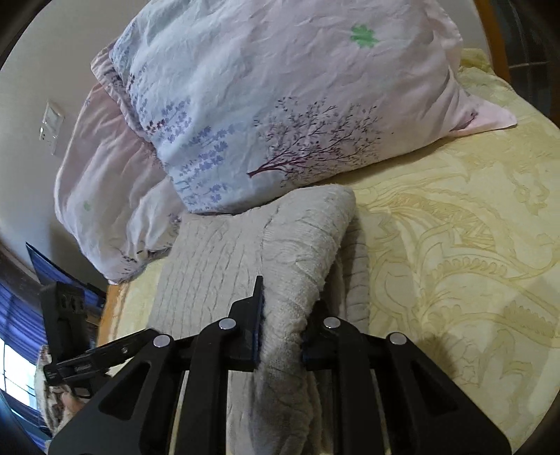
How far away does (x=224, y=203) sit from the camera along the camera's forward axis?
0.815 feet

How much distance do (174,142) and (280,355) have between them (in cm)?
24.5

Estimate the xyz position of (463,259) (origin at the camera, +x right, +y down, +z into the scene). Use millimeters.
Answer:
(127, 21, 109)

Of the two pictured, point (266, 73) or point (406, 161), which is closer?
point (266, 73)

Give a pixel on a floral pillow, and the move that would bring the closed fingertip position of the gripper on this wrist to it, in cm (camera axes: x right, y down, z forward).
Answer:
[280,105], offset (-0.1, -14.2, 3.5)

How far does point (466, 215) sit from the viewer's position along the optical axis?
0.397 feet

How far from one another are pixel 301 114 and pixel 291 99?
0.052 ft

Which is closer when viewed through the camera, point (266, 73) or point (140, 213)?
point (266, 73)

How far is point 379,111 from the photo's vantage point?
0.487 ft

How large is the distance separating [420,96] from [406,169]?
74 mm

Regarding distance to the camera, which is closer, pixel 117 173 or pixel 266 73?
pixel 266 73

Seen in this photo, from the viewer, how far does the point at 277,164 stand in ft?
0.667

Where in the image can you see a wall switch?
[53,126]

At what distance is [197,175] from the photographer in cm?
23.9

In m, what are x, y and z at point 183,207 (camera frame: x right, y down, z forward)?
(-0.156, -0.034, 0.324)

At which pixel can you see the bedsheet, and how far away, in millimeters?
[455, 245], 117 millimeters

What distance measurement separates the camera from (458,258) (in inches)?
4.39

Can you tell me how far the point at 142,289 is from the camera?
14.50 inches

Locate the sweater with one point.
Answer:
[294,266]

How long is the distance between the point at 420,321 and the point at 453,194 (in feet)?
0.355

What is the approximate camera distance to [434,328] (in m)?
0.099
